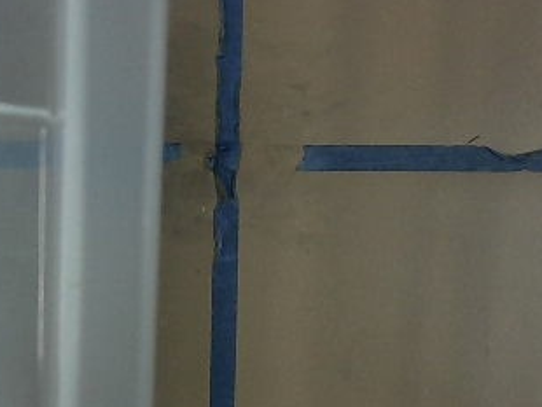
> Please tell me the depth of the point at (27, 203) as seen from the camera. (in millimetres)
around 303 millimeters
> What's the range from the camera to the point at (434, 371) in millimetres?
around 333 millimeters
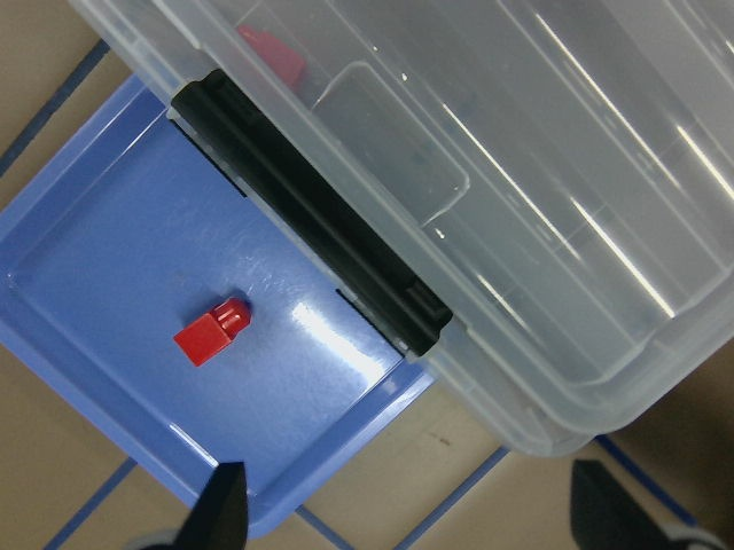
> Please tell me the depth of the point at (5, 79) as seen from the camera. (in millimetres)
around 419 millimeters
> What's the range from the camera to the point at (72, 210) in millimetres?
around 435 millimeters
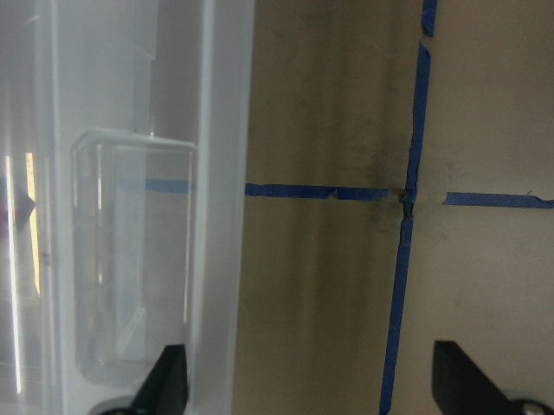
> Please tell me the depth of the point at (379, 196) as seen from the camera. (in millimetres)
around 316 millimeters
> What's the range from the camera to the point at (248, 115) in millimetres?
around 303 millimeters
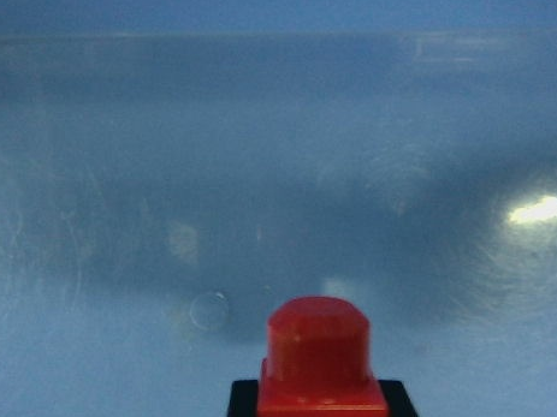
> Please tell me the depth of the point at (426, 173) as seen from the camera. (in millimetres)
around 224 millimeters
> What's the range from the camera to the point at (378, 141) in millimetres?
around 221 millimeters
